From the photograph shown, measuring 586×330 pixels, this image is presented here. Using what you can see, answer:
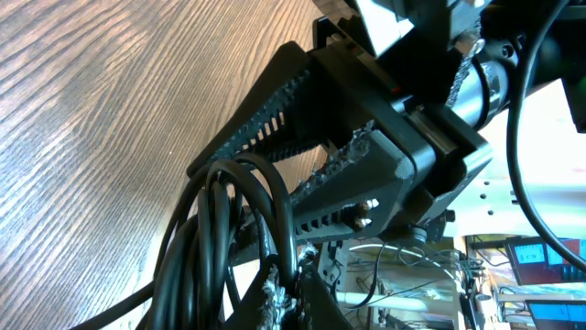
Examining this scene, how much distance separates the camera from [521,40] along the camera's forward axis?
137 millimetres

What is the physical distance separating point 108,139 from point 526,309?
2.28 meters

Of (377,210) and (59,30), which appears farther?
(59,30)

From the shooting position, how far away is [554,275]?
4.273 feet

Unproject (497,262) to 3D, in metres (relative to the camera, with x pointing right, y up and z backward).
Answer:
(0.999, -0.475, -1.445)

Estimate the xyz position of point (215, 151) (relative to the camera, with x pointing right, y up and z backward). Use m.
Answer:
(-0.036, 0.006, -0.136)

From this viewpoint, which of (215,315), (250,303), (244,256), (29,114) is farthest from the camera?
(29,114)

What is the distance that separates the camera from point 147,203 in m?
0.24

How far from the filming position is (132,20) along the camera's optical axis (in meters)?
0.26

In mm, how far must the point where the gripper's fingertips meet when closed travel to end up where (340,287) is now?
338

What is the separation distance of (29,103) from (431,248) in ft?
4.42

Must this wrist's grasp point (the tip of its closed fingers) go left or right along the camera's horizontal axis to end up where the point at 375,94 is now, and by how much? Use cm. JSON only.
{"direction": "right", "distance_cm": 3.3}

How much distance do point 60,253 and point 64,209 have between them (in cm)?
2.9

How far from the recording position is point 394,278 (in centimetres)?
129.9

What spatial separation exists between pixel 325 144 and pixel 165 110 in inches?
6.59

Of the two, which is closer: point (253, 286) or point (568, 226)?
point (253, 286)

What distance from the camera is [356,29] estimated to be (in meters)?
0.13

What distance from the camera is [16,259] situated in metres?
0.18

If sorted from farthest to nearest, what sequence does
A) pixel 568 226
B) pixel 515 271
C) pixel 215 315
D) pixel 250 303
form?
pixel 515 271
pixel 568 226
pixel 215 315
pixel 250 303

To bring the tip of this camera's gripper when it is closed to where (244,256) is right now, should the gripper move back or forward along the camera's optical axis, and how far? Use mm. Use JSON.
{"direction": "forward", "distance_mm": 28}

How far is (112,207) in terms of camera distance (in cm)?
22.2

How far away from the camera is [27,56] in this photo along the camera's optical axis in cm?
19.5

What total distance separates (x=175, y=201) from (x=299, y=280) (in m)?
0.22

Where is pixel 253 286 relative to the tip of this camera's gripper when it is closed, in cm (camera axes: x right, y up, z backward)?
(-0.9, 0.5, 2.4)

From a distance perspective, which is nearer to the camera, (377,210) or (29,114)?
(377,210)

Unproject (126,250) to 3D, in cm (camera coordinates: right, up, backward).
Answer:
(-12.7, -6.5, -22.5)

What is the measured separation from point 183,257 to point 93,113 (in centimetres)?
17.9
